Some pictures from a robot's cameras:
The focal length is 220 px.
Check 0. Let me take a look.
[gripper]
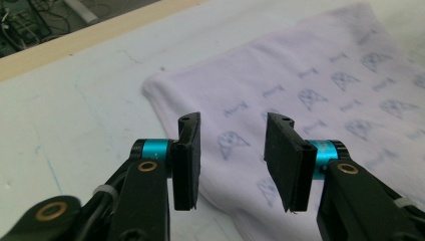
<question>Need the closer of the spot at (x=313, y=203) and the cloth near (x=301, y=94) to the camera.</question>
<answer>the spot at (x=313, y=203)</answer>
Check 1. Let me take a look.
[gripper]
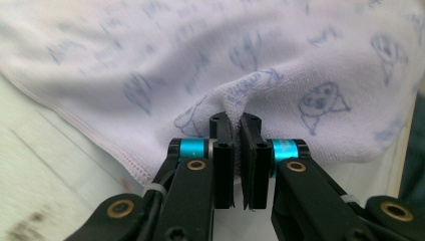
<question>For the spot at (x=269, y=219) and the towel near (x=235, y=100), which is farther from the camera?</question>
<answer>the spot at (x=269, y=219)</answer>
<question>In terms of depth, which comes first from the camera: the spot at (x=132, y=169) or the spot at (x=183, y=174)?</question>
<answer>the spot at (x=183, y=174)</answer>
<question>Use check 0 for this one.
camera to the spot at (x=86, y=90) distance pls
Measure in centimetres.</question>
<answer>approximately 24.5 centimetres</answer>
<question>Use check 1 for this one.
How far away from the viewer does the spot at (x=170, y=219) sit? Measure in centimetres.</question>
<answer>approximately 5.1 centimetres</answer>
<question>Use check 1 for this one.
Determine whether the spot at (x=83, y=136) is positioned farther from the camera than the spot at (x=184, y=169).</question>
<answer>yes</answer>
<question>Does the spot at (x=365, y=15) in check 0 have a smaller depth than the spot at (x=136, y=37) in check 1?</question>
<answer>no</answer>
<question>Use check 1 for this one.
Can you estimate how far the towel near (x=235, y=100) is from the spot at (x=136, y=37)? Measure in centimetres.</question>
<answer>approximately 15.8 centimetres</answer>
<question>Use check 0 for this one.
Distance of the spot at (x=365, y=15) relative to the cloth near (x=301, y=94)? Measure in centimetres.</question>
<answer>approximately 21.4 centimetres</answer>
